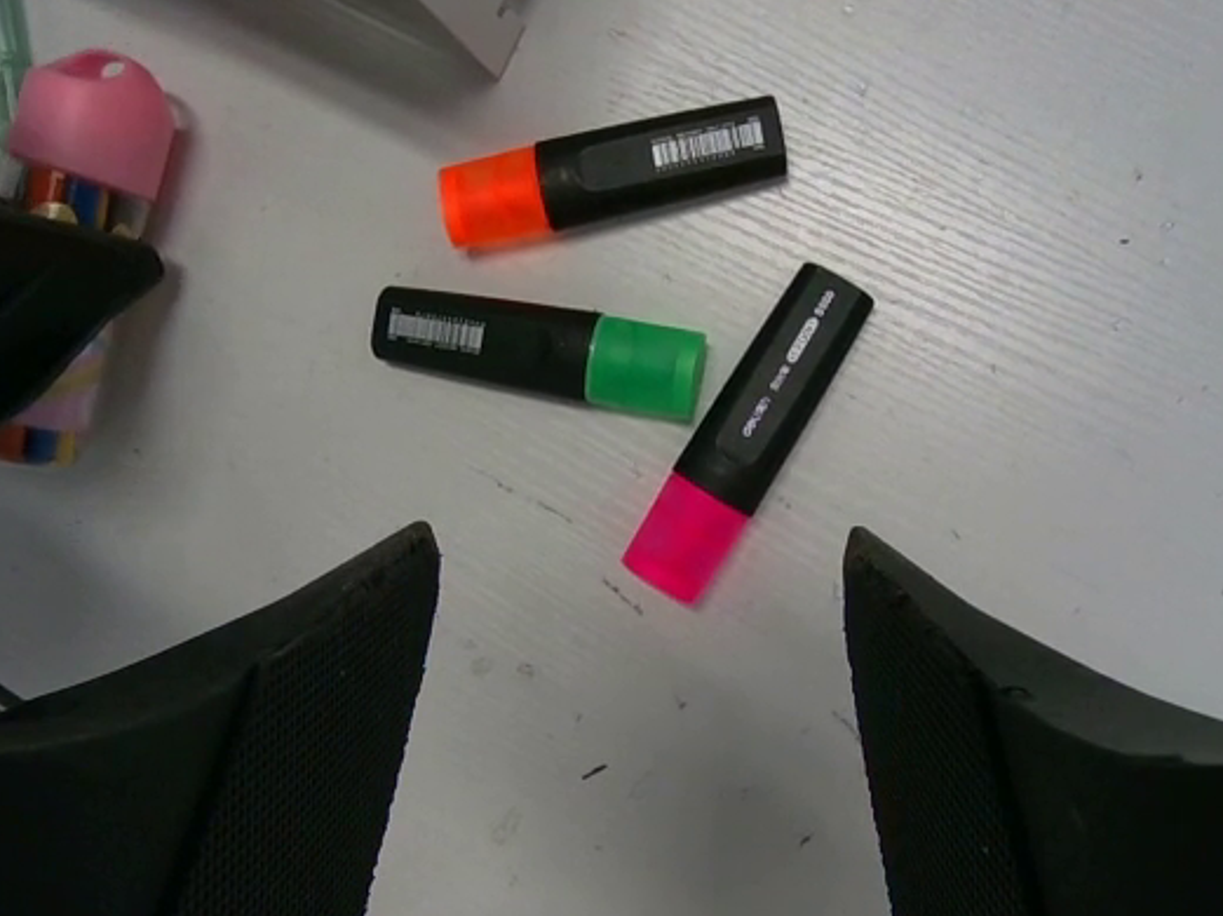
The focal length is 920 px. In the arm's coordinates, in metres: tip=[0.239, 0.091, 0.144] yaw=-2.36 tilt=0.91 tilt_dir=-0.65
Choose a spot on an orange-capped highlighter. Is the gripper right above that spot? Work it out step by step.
Orange-capped highlighter: at (531, 193)
Spot straight below the gripper: (727, 506)
Error right in the picture ≈ -0.059 m
Error up in the picture ≈ 0.092 m
Picture right, in the arm's axes = (cos(yaw), sin(yaw)) = (cos(-2.36), sin(-2.36)) = (-0.710, -0.704)
Picture up, in the arm's axes = (-sin(yaw), cos(yaw)) = (0.704, -0.710)
Move = error right × picture right + error up × picture up = -0.059 × (-0.710, -0.704) + 0.092 × (0.704, -0.710) = (0.107, -0.024) m
Target = tip + move = (0.239, 0.091) + (0.107, -0.024) = (0.346, 0.067) m
Length of the move = √(0.107² + (-0.024)²) = 0.110 m
Lined up (within 0.02 m)? 0.110 ≥ 0.02, so no
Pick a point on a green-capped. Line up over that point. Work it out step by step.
Green-capped: at (642, 365)
Spot straight below the gripper: (727, 506)
Error right in the picture ≈ -0.026 m
Error up in the picture ≈ 0.041 m
Picture right, in the arm's axes = (cos(yaw), sin(yaw)) = (cos(-2.36), sin(-2.36)) = (-0.710, -0.704)
Picture up, in the arm's axes = (-sin(yaw), cos(yaw)) = (0.704, -0.710)
Move = error right × picture right + error up × picture up = -0.026 × (-0.710, -0.704) + 0.041 × (0.704, -0.710) = (0.047, -0.011) m
Target = tip + move = (0.239, 0.091) + (0.047, -0.011) = (0.286, 0.080) m
Length of the move = √(0.047² + (-0.011)²) = 0.048 m
Already lined up (within 0.02 m)? 0.048 ≥ 0.02, so no
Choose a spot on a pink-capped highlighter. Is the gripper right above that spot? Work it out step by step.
Pink-capped highlighter: at (726, 470)
Spot straight below the gripper: (727, 506)
Error right in the picture ≈ -0.001 m
Error up in the picture ≈ 0.011 m
Picture right, in the arm's axes = (cos(yaw), sin(yaw)) = (cos(-2.36), sin(-2.36)) = (-0.710, -0.704)
Picture up, in the arm's axes = (-sin(yaw), cos(yaw)) = (0.704, -0.710)
Move = error right × picture right + error up × picture up = -0.001 × (-0.710, -0.704) + 0.011 × (0.704, -0.710) = (0.008, -0.007) m
Target = tip + move = (0.239, 0.091) + (0.008, -0.007) = (0.247, 0.084) m
Length of the move = √(0.008² + (-0.007)²) = 0.011 m
Lined up (within 0.02 m)? 0.011 < 0.02, so yes
